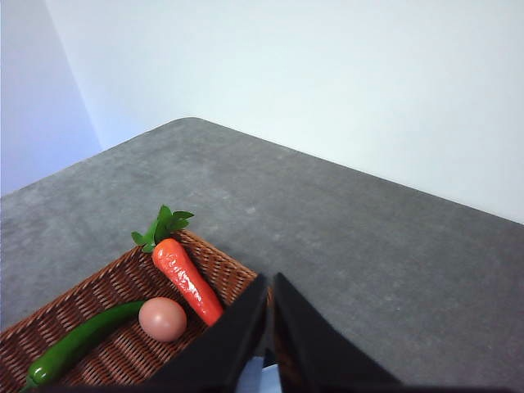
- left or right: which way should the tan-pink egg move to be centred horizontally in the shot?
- Right.
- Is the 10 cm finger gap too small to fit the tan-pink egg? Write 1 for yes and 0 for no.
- 0
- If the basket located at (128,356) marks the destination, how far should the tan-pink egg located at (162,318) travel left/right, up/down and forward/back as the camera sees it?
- Left: 3.7 cm, down: 4.1 cm, forward: 0.2 cm.
